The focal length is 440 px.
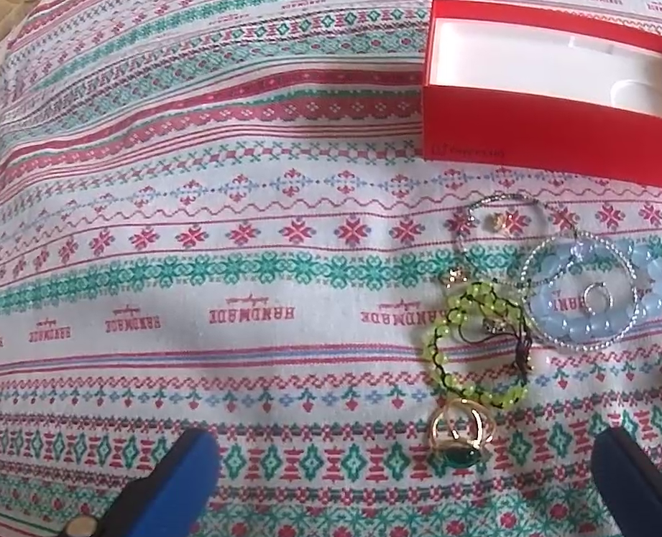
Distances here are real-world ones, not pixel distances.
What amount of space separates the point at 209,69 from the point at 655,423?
36.3 centimetres

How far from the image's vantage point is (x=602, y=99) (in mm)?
210

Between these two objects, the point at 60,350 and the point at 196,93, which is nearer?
the point at 60,350

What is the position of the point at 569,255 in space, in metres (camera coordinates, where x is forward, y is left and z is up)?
(0.203, -0.121, 0.008)

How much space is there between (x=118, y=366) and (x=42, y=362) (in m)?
0.067

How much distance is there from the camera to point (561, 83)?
21.9 centimetres

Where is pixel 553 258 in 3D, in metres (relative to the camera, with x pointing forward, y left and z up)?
(0.203, -0.111, 0.007)

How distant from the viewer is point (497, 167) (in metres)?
0.240

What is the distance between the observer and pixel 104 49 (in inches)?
15.68

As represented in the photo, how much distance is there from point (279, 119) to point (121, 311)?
0.153 metres

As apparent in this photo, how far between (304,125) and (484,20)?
0.135 metres

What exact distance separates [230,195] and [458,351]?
151 mm

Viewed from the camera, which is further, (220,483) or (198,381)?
(198,381)

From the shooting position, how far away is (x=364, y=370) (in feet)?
0.620

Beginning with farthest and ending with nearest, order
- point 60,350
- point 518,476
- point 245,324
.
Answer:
1. point 60,350
2. point 245,324
3. point 518,476

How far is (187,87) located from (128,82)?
0.233ft

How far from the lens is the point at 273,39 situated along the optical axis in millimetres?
313

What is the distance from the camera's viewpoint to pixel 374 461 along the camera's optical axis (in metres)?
0.171

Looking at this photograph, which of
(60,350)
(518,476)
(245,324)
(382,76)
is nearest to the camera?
(518,476)

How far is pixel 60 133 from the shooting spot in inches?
13.07

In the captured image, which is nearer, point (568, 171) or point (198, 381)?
point (198, 381)

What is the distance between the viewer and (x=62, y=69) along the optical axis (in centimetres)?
41.0

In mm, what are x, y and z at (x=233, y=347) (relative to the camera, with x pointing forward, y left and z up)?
(201, 46, -36)
